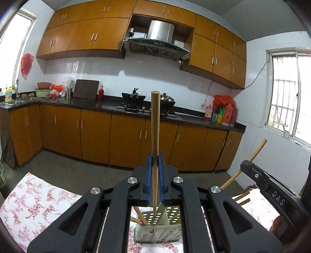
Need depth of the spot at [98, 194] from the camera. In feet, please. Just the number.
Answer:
0.2
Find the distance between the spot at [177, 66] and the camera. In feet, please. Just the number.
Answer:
5.7
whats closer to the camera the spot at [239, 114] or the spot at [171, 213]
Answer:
spot at [171, 213]
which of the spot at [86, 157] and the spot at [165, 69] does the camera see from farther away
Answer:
spot at [165, 69]
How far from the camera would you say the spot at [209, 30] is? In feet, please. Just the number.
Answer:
4.1
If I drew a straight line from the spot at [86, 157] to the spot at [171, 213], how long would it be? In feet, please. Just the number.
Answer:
4.8
